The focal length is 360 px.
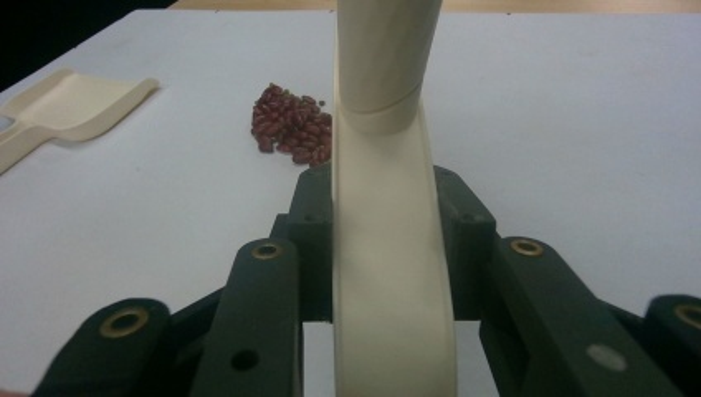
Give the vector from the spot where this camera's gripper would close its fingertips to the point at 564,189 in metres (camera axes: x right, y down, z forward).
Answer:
(0.113, -0.012, 0.091)

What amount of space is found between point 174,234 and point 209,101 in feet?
0.534

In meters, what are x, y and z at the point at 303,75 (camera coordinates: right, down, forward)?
(-0.045, -0.119, 0.348)

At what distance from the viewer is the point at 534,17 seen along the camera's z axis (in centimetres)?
33.1

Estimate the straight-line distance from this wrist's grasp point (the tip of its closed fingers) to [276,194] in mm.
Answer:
149

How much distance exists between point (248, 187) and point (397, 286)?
203mm

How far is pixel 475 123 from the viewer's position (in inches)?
9.99

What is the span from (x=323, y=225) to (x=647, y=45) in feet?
1.065

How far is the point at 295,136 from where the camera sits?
0.918 ft

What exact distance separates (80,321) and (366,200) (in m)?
0.221

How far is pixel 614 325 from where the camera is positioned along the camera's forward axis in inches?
2.09

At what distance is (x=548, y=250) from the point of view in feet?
0.236

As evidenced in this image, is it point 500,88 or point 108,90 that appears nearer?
point 500,88

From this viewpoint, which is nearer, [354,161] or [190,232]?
[354,161]

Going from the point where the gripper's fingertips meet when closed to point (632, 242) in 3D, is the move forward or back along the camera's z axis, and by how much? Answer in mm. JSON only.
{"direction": "forward", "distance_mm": 62}

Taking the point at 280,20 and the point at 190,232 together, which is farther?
the point at 280,20

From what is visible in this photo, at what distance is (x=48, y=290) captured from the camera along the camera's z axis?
236 mm

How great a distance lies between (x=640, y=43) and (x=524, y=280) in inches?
12.37

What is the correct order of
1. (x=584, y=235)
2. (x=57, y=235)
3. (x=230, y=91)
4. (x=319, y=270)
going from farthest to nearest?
(x=230, y=91) → (x=57, y=235) → (x=584, y=235) → (x=319, y=270)

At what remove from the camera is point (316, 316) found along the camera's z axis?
0.081 meters

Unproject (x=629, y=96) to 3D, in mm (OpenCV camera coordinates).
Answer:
(188, -68, 240)

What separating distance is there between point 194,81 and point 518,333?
40.9cm

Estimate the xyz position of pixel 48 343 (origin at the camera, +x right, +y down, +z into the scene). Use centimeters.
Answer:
(-17.5, 8.4, 20.8)

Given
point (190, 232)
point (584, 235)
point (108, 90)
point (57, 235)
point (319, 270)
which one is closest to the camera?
point (319, 270)

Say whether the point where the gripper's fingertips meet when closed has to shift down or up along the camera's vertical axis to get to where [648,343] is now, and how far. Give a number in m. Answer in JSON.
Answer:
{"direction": "down", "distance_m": 0.018}

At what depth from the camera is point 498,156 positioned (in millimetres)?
229

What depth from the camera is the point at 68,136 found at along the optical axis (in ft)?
1.136
